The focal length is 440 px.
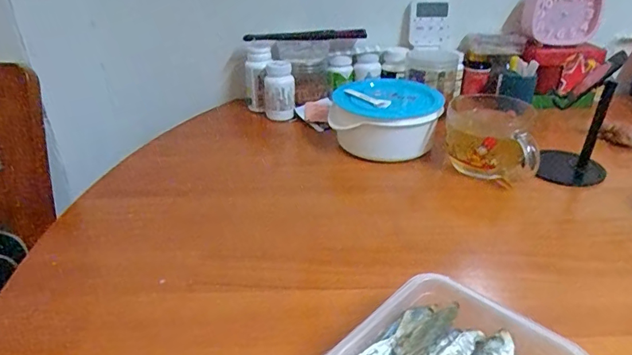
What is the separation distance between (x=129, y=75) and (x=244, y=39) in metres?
0.20

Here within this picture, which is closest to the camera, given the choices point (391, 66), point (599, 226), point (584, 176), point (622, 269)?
point (622, 269)

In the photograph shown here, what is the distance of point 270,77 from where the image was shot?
0.73m

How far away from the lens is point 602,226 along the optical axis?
0.49m

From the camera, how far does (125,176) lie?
22.76 inches

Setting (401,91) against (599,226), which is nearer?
(599,226)

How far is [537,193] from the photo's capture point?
547 mm

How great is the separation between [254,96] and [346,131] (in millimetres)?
232

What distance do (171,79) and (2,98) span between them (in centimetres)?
27.2

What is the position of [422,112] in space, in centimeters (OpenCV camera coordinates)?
(14.3, -8.7, 59.5)

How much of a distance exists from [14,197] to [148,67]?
0.32 metres

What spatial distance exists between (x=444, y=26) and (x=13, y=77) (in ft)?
2.24

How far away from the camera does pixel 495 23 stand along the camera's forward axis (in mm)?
836

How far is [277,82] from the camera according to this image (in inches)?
29.00

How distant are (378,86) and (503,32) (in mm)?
318

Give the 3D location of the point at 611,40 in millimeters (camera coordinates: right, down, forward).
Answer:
(568, -264, 856)

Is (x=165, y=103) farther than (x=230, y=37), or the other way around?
(x=165, y=103)

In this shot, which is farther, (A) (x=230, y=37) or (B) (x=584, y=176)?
(A) (x=230, y=37)

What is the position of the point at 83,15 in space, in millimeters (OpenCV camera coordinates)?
(-238, -166, 454)

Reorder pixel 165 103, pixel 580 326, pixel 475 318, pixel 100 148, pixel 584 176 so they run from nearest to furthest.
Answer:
pixel 475 318 → pixel 580 326 → pixel 584 176 → pixel 165 103 → pixel 100 148

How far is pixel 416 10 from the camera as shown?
2.635 feet

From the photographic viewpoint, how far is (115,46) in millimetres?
595

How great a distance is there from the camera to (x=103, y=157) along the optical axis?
102.1 centimetres
